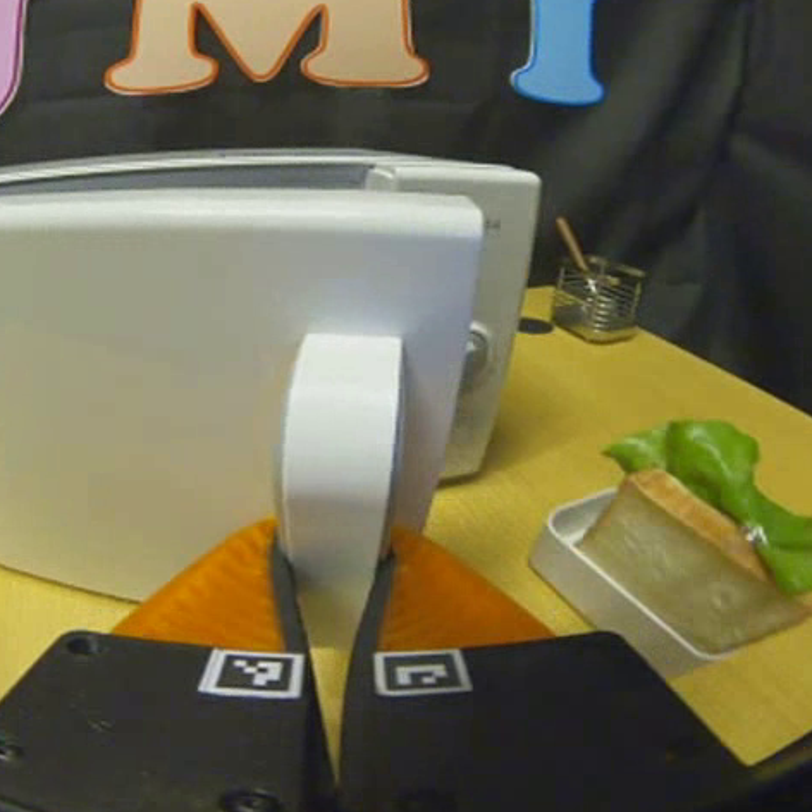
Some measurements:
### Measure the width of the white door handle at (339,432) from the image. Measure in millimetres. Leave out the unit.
23

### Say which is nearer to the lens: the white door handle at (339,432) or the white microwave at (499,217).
white door handle

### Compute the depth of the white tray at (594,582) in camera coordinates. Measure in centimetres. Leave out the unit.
20

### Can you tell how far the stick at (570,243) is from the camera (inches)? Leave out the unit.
24

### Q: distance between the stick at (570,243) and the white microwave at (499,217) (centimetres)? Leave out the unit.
43

